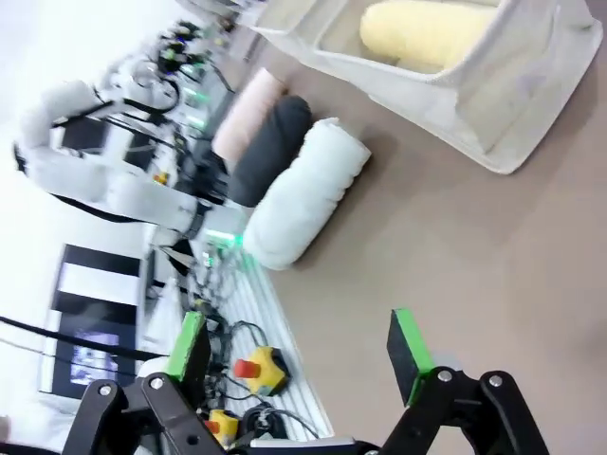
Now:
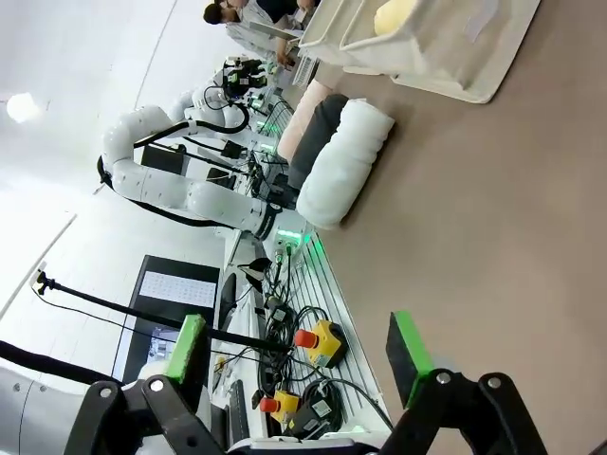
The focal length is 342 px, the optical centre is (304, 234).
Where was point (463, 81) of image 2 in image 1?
[487, 145]
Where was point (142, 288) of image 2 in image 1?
[62, 283]
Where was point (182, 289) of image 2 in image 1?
[103, 284]
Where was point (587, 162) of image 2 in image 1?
out of view
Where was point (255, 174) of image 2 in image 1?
[180, 148]
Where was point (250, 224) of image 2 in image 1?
[178, 222]
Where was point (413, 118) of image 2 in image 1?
[397, 155]
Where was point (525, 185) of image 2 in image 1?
[544, 299]
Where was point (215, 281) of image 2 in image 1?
[136, 273]
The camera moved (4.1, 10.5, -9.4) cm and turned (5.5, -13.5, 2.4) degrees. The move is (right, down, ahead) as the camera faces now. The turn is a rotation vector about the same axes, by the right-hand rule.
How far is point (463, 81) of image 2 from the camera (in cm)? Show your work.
Same point in image 1: (487, 145)
Lens distortion: too large to triangulate
Depth by eye ~ 31.9 cm
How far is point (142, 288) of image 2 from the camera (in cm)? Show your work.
Same point in image 1: (62, 283)
Lens distortion: too large to triangulate
Depth by eye ~ 129.2 cm
